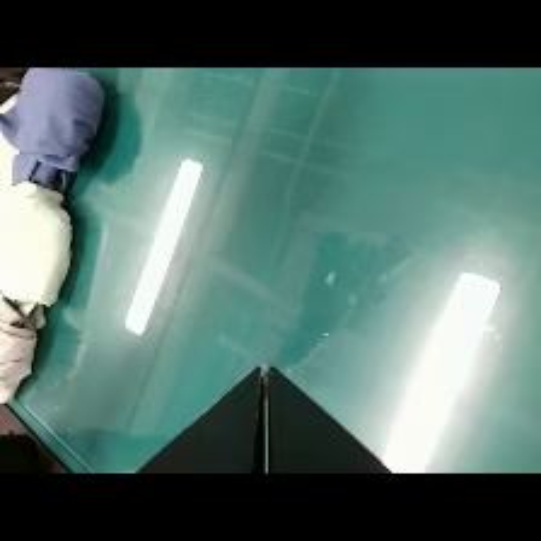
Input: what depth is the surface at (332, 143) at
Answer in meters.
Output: Approx. 0.526 m
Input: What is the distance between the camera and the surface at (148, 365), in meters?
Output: Approx. 0.659 m
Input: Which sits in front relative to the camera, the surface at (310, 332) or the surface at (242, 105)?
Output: The surface at (310, 332)
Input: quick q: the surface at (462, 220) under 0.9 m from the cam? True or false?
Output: True
